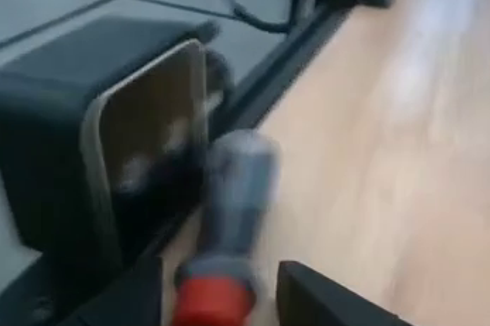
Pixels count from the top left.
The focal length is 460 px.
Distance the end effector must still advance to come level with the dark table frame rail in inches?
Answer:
~7.2 inches
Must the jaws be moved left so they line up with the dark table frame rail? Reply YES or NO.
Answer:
NO
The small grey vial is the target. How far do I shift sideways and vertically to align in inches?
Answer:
Left by 0.1 inches / up by 0.5 inches
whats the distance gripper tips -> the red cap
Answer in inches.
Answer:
~0.8 inches
